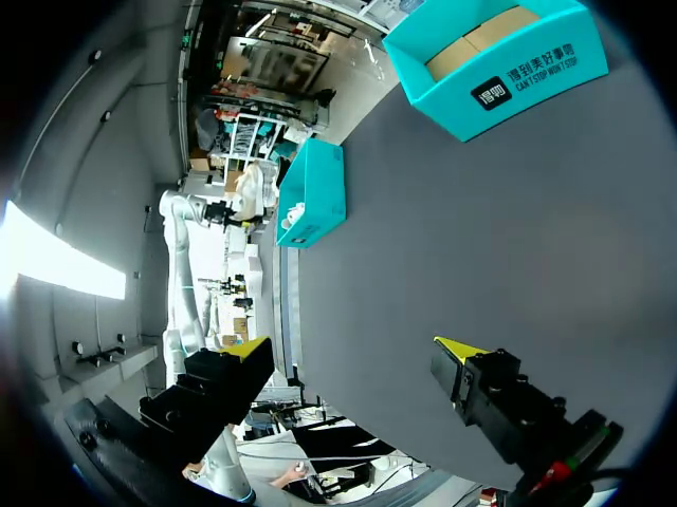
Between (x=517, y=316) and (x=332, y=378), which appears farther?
(x=332, y=378)

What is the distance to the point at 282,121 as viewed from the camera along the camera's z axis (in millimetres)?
2812

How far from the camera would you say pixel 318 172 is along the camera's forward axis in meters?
0.667

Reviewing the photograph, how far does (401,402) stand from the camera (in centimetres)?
42.7

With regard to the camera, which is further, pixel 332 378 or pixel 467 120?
pixel 332 378

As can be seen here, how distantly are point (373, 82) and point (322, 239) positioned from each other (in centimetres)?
233.3

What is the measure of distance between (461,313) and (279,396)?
7.517 feet

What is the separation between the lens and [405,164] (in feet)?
1.539

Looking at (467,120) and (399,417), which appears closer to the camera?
(467,120)

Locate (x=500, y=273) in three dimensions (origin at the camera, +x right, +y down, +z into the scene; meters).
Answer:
(0.221, 0.020, 0.281)

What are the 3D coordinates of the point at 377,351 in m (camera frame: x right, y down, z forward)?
(0.059, 0.228, 0.520)

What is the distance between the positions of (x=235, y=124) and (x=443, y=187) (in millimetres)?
3613

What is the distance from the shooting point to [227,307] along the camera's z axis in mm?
3986

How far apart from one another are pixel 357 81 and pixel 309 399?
3.841 meters

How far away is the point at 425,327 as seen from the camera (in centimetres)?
39.9

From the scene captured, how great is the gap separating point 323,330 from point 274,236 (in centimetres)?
112.2

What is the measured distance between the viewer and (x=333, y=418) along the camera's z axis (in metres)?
1.676

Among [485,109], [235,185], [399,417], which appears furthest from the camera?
[235,185]

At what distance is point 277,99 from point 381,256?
11.220ft

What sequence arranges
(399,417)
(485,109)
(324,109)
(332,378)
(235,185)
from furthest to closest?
(324,109)
(235,185)
(332,378)
(399,417)
(485,109)

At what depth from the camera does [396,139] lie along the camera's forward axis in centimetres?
49.8

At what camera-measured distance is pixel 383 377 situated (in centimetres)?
48.9

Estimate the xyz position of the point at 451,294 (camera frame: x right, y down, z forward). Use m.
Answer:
(0.171, 0.060, 0.359)
